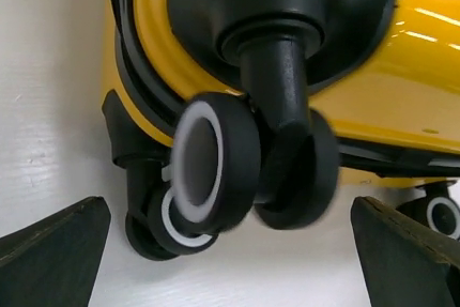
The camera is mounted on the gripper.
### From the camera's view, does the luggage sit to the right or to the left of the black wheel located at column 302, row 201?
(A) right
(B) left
(A) right

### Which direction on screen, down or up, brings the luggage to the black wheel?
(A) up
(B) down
(B) down

